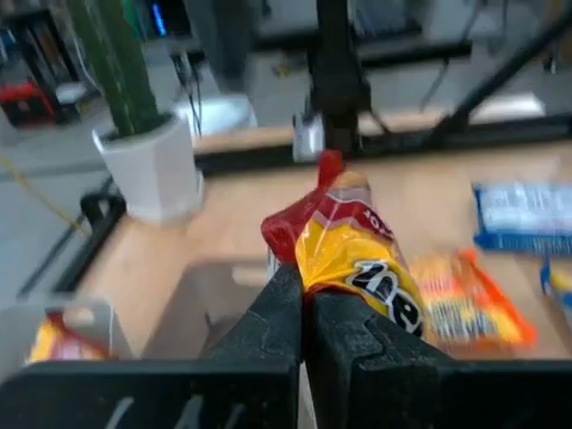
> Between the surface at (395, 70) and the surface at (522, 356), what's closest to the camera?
surface at (522, 356)
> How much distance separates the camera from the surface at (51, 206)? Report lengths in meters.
2.323
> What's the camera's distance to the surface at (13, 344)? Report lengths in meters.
0.381
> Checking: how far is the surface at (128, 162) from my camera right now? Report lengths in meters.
0.516
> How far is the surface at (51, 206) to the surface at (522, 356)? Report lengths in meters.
2.591
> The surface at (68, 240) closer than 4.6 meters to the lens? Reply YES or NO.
YES
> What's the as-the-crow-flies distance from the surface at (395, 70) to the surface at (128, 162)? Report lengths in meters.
0.703
